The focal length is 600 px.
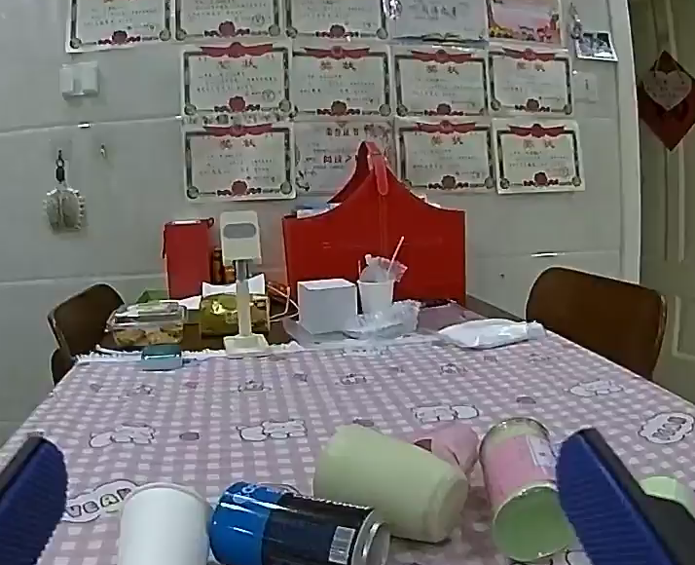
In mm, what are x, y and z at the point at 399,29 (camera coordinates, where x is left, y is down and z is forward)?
(-143, -656, 1469)

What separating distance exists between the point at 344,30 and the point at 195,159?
50.2cm

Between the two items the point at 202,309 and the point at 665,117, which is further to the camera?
the point at 665,117

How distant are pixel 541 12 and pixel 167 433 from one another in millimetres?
1494

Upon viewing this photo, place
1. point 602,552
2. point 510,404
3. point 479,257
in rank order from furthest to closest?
point 479,257 → point 510,404 → point 602,552

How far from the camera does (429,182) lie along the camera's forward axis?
1543 mm

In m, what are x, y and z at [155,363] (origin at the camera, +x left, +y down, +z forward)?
(0.294, 0.126, 0.887)

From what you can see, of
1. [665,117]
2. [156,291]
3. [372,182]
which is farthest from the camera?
[665,117]

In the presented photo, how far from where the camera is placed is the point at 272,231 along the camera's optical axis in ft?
4.89

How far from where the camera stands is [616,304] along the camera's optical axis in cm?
104.9

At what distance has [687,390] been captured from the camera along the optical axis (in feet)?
7.60

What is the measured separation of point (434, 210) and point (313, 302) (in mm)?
390

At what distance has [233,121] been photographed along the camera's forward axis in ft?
4.69

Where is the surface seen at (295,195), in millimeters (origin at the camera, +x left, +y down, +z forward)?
(129, -217, 1486)

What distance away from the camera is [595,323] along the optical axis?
108.4 centimetres

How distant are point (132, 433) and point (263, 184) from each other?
0.93m

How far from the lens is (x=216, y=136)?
1.43 m

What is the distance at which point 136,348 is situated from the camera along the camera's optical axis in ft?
3.33

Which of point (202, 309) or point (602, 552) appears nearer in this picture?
point (602, 552)

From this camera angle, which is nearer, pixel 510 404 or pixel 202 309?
pixel 510 404

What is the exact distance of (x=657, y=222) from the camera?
2368 mm

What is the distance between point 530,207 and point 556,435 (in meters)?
1.09

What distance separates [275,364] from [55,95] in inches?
37.67
